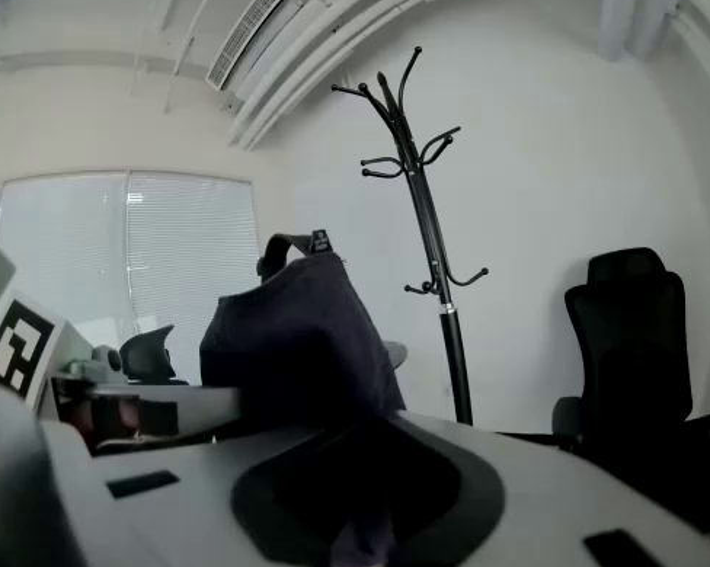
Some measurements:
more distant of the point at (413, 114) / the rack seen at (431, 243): The point at (413, 114)
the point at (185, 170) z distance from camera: 161 centimetres
